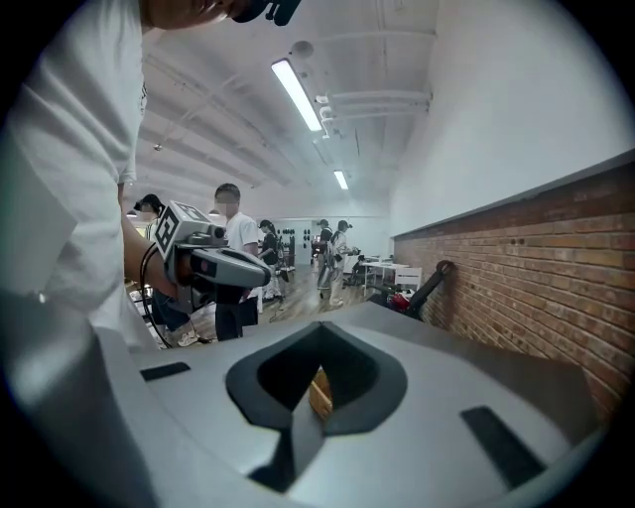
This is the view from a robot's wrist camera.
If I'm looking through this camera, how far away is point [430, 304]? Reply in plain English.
Roughly 1.71 m from the viewpoint.
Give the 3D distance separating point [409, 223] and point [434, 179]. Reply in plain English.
Around 1.27 m, point to point.
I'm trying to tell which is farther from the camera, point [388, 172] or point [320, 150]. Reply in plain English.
It's point [388, 172].
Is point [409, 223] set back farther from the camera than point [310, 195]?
No.
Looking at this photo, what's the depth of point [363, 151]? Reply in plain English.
The camera is 2.94 m from point [363, 151].
